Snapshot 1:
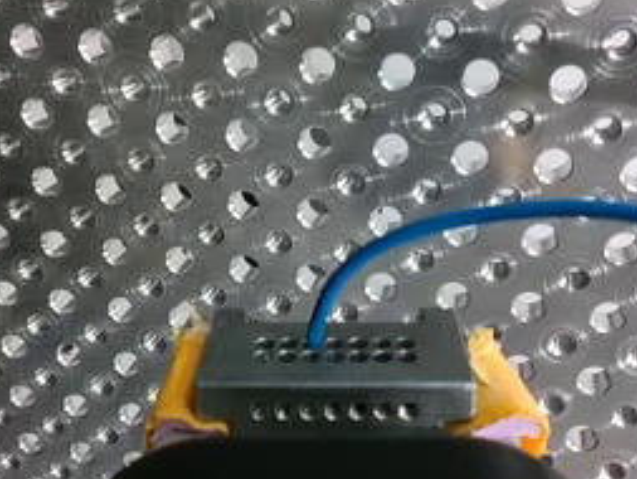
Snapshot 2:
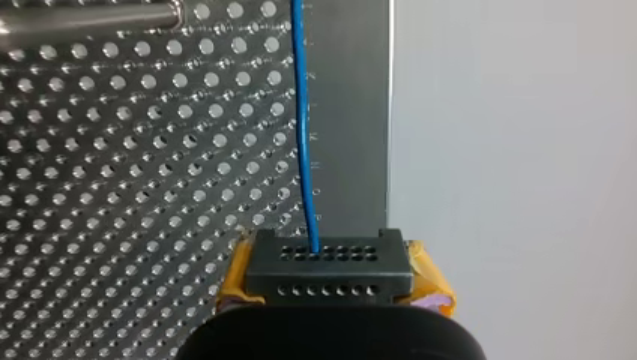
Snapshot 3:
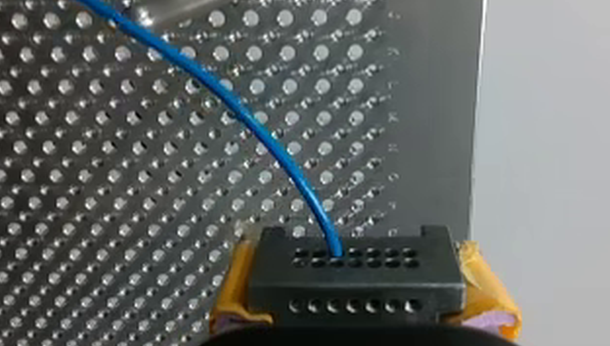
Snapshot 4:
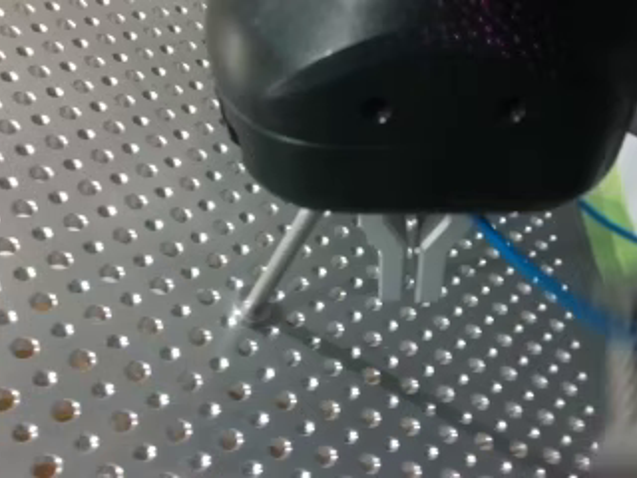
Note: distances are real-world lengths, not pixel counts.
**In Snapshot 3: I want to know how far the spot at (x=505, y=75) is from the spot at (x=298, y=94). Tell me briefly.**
Just about 0.125 metres.

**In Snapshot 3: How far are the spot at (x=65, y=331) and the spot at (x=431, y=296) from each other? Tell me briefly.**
About 0.415 metres apart.

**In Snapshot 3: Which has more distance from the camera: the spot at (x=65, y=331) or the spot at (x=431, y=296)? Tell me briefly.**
The spot at (x=65, y=331) sits farther back.

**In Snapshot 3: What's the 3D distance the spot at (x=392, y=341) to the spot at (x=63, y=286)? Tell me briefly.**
About 0.411 metres, straight-line.

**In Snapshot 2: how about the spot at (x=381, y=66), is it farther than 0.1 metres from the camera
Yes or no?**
Yes.

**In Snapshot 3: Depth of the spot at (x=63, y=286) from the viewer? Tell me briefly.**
The camera is 0.441 metres from the spot at (x=63, y=286).

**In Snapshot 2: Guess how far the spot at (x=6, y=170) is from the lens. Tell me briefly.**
It's roughly 0.315 metres from the lens.

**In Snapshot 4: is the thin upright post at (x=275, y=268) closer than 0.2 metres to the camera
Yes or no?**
No.

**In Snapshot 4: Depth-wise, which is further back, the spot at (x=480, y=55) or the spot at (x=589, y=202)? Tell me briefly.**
Probably the spot at (x=589, y=202).

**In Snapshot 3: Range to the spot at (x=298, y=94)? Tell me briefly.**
Roughly 0.359 metres from the viewpoint.

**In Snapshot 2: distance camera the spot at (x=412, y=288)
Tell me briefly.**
I'd estimate 0.114 metres.

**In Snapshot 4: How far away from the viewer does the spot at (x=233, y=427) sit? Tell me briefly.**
0.240 metres from the camera.

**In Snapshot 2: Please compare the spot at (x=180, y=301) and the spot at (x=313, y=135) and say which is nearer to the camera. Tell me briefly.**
The spot at (x=313, y=135).

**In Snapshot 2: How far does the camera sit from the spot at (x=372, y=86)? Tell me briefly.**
0.285 metres from the camera.

